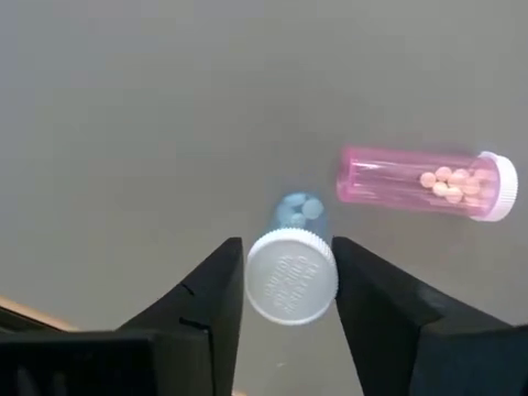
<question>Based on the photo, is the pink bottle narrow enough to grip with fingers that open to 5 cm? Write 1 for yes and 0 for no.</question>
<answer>1</answer>
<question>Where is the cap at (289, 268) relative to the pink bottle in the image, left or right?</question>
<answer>Left.</answer>
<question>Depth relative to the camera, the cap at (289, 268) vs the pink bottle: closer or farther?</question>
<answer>Closer.</answer>
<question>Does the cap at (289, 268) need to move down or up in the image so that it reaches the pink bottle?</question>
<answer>Up.</answer>
